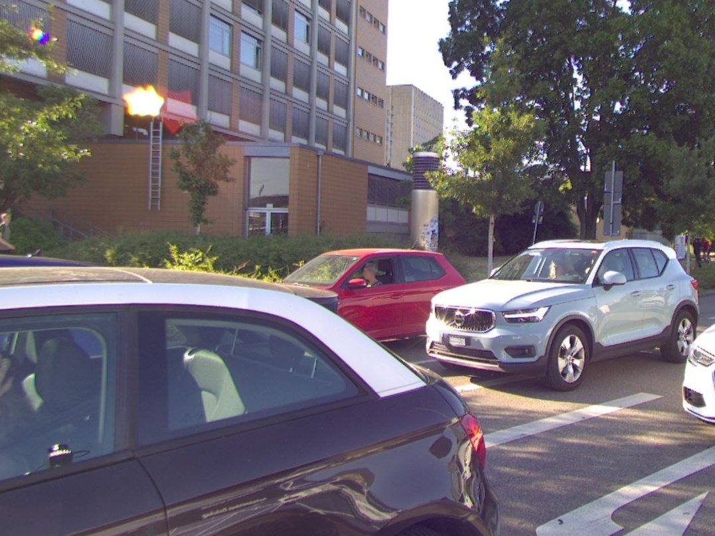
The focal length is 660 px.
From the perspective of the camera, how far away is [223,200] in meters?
28.6

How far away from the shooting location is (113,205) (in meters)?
30.3

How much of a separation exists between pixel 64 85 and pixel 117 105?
20.6 feet

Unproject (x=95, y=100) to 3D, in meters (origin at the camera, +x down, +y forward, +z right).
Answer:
(-6.73, 28.44, -10.74)

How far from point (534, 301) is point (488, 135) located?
9.22 metres

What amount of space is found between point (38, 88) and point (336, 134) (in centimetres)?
3245

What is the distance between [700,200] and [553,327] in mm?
17980

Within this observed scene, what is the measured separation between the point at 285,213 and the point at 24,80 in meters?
12.4

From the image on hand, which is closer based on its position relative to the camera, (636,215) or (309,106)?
(636,215)

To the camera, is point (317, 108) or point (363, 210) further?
point (317, 108)

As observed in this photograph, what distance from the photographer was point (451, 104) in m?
14.7

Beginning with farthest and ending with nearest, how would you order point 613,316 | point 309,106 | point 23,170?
point 309,106, point 23,170, point 613,316

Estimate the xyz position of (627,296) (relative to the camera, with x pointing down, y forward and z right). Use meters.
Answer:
(0.33, 7.59, 3.23)

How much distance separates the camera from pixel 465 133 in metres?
15.3

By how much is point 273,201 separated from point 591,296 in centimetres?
2480

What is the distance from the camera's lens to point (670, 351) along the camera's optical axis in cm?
852

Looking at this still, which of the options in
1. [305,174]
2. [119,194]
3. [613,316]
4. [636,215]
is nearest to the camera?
[613,316]

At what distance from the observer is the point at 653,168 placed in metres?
35.3

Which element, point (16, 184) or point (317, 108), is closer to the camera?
point (16, 184)

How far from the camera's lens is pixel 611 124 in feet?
105

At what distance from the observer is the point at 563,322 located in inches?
272

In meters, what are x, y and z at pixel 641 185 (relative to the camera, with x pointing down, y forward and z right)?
(-3.96, 31.63, 14.24)

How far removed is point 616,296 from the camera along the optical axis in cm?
746
